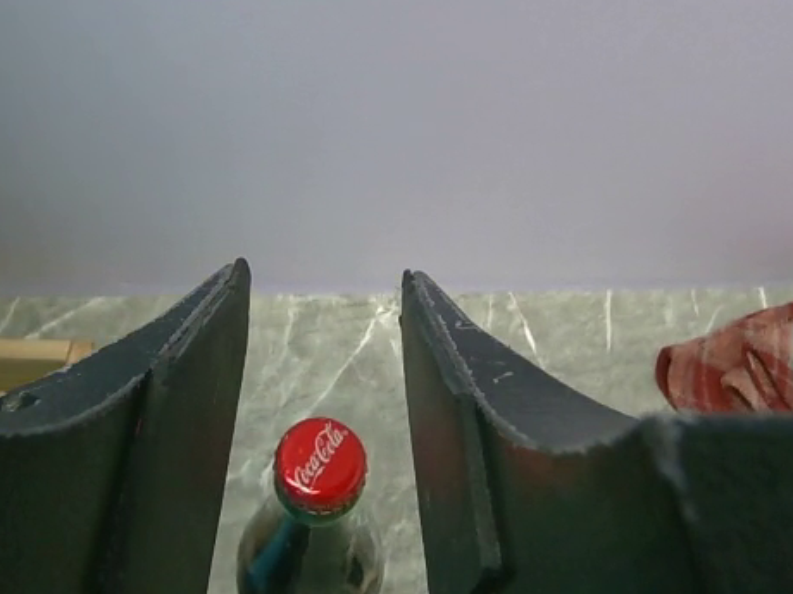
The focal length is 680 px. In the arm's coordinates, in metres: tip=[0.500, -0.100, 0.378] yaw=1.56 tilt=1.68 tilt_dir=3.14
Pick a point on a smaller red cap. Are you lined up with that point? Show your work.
Smaller red cap: at (321, 464)
Going straight down, the gripper lands at: (309, 438)
Error right in the image ≈ 0.004 m
Error up in the image ≈ -0.007 m
Image right, in the arm's axes = (cos(yaw), sin(yaw)) = (cos(1.56), sin(1.56)) = (0.011, 1.000)
Image up, in the arm's axes = (-sin(yaw), cos(yaw)) = (-1.000, 0.011)
Move = error right · image right + error up · image up = 0.004 · (0.011, 1.000) + (-0.007) · (-1.000, 0.011) = (0.007, 0.004) m
Target = tip + move = (0.500, -0.100) + (0.007, 0.004) = (0.507, -0.096) m
Length of the move = √(0.007² + 0.004²) = 0.008 m
Lined up (within 0.02 m)? 0.008 < 0.02, so yes
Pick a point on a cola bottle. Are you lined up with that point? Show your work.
Cola bottle: at (309, 550)
Going straight down, the gripper lands at: (309, 438)
Error right in the image ≈ 0.003 m
Error up in the image ≈ -0.013 m
Image right, in the arm's axes = (cos(yaw), sin(yaw)) = (cos(1.56), sin(1.56)) = (0.011, 1.000)
Image up, in the arm's axes = (-sin(yaw), cos(yaw)) = (-1.000, 0.011)
Move = error right · image right + error up · image up = 0.003 · (0.011, 1.000) + (-0.013) · (-1.000, 0.011) = (0.013, 0.003) m
Target = tip + move = (0.500, -0.100) + (0.013, 0.003) = (0.513, -0.097) m
Length of the move = √(0.013² + 0.003²) = 0.013 m
Lined up (within 0.02 m)? 0.013 < 0.02, so yes
